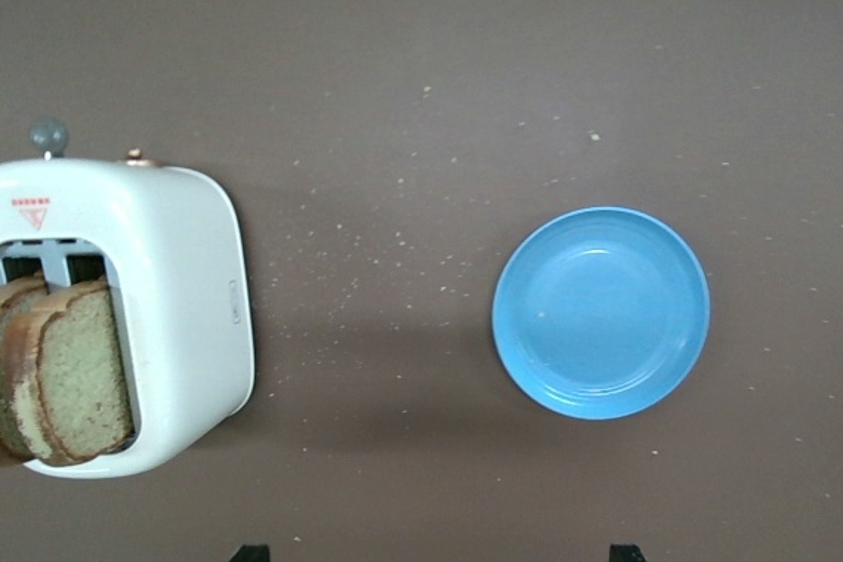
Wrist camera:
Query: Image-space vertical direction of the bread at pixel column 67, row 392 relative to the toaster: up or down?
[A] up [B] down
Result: B
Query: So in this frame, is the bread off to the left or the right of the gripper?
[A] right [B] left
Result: B
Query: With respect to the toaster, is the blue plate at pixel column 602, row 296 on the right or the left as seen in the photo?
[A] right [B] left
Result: A
